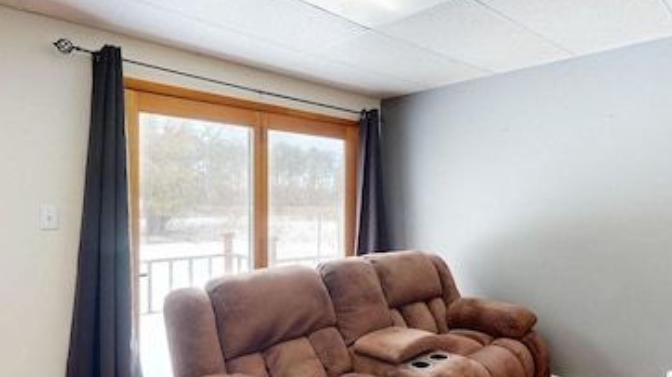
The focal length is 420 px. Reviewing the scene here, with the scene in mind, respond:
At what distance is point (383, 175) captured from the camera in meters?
3.92

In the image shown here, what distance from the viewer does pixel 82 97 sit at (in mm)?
2665

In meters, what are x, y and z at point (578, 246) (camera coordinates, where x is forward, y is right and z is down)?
(2.50, 1.60, 0.38)

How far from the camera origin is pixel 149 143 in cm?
289

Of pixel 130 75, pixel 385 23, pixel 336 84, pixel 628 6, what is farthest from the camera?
pixel 336 84

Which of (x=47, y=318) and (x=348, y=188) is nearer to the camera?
(x=47, y=318)

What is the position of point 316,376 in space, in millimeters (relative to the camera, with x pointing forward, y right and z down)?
(2099, -68, 920)

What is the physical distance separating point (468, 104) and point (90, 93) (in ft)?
8.00

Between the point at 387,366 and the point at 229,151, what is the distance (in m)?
1.85

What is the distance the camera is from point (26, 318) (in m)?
2.47

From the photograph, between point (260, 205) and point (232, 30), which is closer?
point (232, 30)

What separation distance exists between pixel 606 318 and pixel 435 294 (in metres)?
1.11

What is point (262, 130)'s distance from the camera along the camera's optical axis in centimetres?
330

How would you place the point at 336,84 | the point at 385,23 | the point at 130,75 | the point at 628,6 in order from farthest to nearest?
the point at 336,84 > the point at 130,75 > the point at 385,23 > the point at 628,6

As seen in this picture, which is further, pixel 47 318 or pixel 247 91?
pixel 247 91

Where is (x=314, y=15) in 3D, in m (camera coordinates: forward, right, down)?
(2.29, -0.07, -0.89)

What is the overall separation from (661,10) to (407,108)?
2.15 m

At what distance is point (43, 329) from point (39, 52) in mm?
1421

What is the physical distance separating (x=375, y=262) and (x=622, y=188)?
5.26ft

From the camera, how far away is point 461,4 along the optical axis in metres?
1.99

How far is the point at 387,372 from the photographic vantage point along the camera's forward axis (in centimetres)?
208

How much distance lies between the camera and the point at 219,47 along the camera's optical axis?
287 centimetres

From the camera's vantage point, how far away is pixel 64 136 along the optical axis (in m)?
2.61
